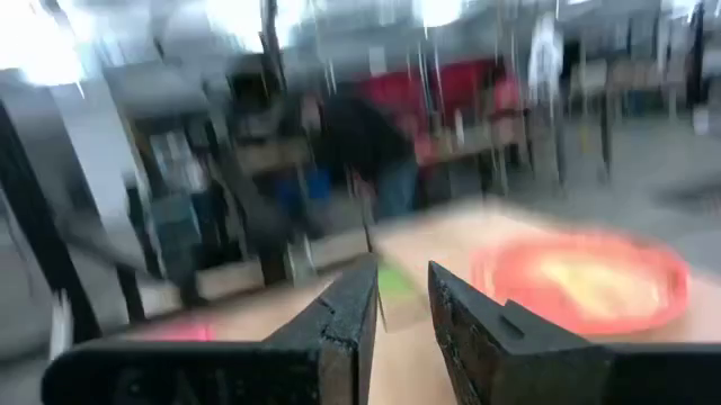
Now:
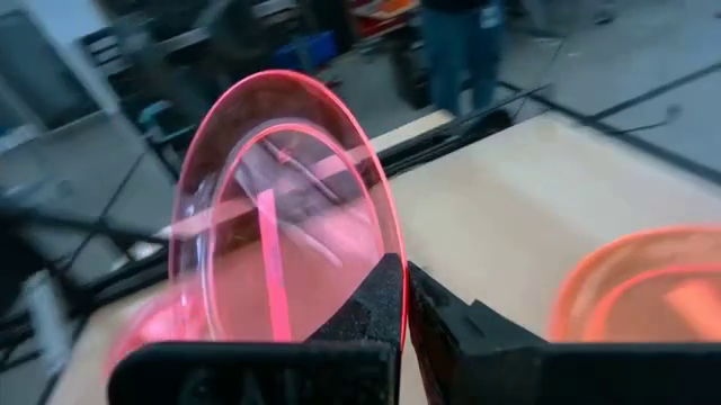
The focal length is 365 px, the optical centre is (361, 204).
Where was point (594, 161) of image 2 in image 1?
[511, 224]
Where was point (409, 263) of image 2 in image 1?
on the gripper
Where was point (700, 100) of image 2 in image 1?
hidden
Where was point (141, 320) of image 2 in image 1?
hidden
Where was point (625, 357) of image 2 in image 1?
on the gripper
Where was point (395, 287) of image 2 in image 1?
on the gripper
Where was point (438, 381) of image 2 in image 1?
on the gripper
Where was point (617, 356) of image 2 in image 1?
on the gripper
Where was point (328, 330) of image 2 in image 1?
on the gripper
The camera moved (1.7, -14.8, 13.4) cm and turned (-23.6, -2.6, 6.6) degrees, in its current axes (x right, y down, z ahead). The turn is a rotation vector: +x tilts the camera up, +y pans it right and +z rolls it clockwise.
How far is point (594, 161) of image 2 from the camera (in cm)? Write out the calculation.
In image 1: (511, 224)
Lens distortion: small
With the camera's turn undone = (511, 224) rotated by (23.6, 2.6, -6.6) degrees = (536, 46)
Parallax in y = 46 − 161 = -115 px
Pixels from centre = 46 − 204 = -158 px
Depth = (focal length × move down − pixels from centre × move ahead) / parallax = (365 × (-14.8) − (-158) × 13.4) / (-115) = (-5402 − (-2117.2)) / (-115) = -3284.8 / (-115) = 28.6 cm
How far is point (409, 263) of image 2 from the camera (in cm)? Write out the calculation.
In image 1: it moves with the camera, so can't triangulate
Depth by eye ≈ 9.5 cm
